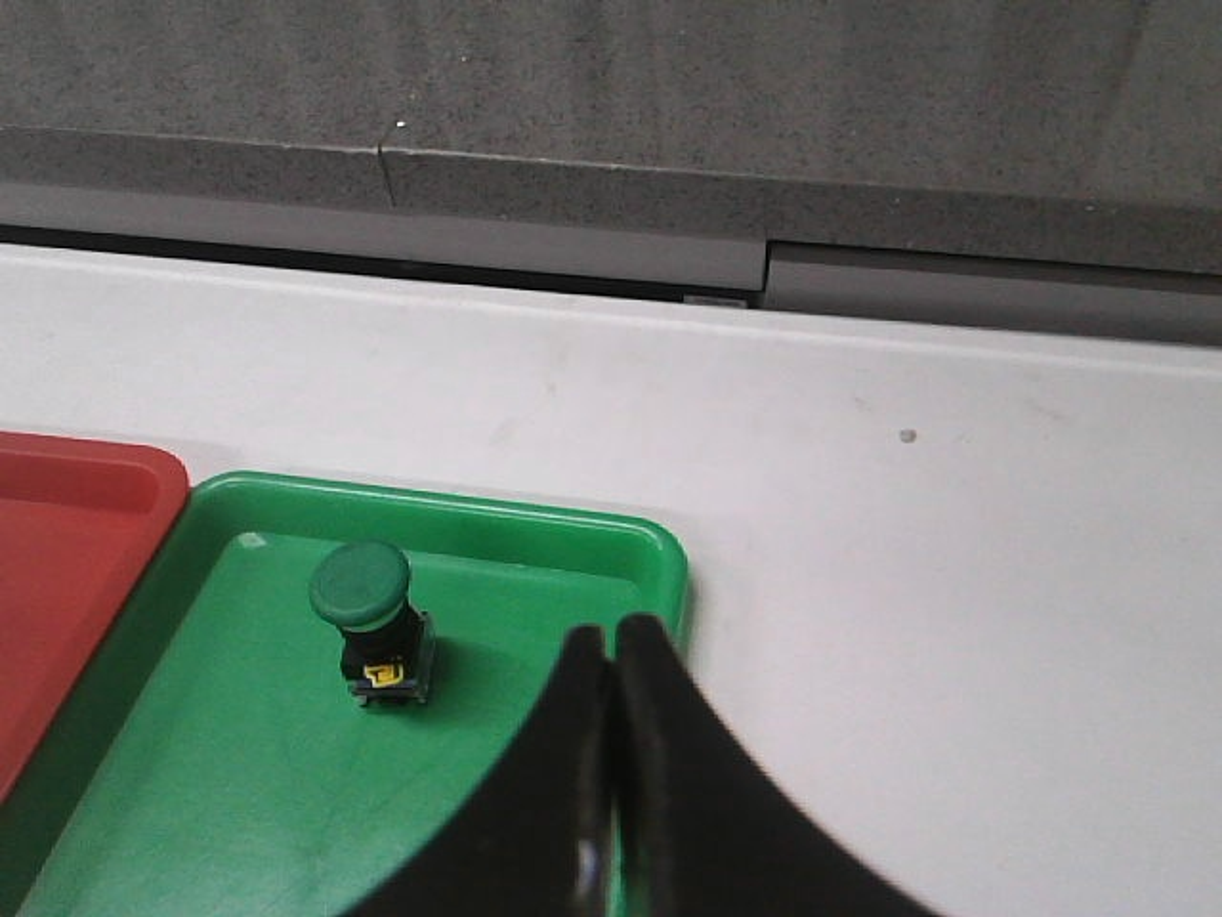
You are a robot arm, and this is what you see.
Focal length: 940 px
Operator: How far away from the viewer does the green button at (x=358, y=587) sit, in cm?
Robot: 35.9 centimetres
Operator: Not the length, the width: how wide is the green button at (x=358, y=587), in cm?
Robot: 3.7 centimetres
